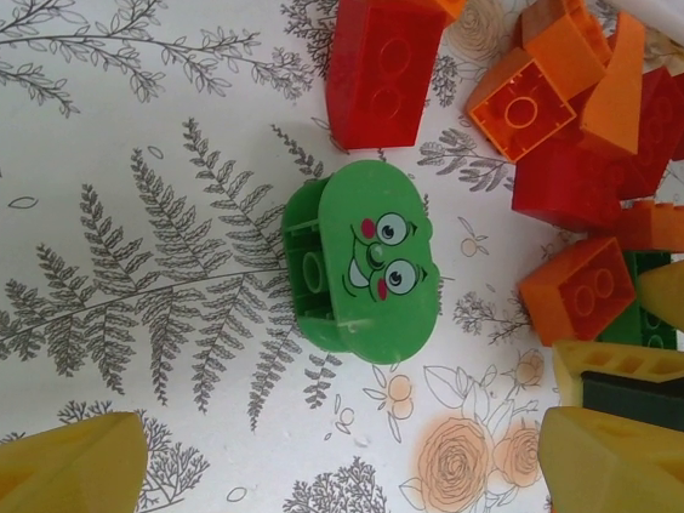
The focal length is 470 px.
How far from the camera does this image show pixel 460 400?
7.77 inches

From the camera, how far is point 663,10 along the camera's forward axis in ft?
0.752

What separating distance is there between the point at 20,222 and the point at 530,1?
24.0 cm

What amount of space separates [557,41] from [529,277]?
10.0cm

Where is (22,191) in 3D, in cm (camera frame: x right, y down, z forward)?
(-8.9, -1.8, 12.9)

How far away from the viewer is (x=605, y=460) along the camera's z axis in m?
0.073

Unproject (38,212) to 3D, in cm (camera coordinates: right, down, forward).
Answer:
(-8.5, -1.2, 13.0)

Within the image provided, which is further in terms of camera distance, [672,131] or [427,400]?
[672,131]

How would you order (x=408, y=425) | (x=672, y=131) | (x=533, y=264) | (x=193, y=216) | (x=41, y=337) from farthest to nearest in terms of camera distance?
(x=672, y=131)
(x=533, y=264)
(x=408, y=425)
(x=193, y=216)
(x=41, y=337)

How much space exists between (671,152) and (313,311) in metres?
0.208

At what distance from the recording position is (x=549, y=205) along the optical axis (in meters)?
0.208

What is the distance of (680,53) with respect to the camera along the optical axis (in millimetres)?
293

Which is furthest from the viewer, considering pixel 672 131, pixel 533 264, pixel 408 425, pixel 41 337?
pixel 672 131

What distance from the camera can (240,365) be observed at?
15.5 centimetres

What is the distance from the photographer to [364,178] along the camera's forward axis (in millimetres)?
144

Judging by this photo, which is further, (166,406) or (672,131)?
(672,131)

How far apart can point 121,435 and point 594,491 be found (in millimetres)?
81

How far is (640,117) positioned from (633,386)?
151 mm

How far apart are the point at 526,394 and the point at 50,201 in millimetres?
203

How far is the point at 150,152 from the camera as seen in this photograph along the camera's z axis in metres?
0.145

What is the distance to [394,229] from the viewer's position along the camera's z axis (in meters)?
0.148

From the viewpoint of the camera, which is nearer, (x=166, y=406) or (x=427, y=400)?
(x=166, y=406)

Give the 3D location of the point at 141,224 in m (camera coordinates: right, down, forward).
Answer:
(-0.061, -0.010, 0.143)
